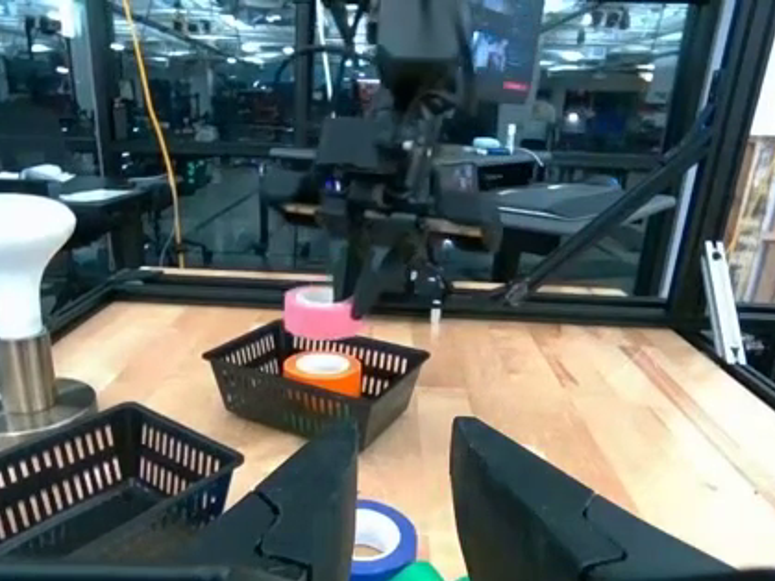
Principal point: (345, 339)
Query: Give the vector from the gripper fingertips to the orange roll in cm, in the camera frame with x right, y down, z forward.
Result: [-2.9, 0.4, 38.5]
Query: If the gripper had to move its fingertip point to the white lamp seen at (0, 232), what x, y, z displacement in cm along the camera axes (x right, y down, z forward) would that be?
Result: [-24.0, -9.1, 28.7]
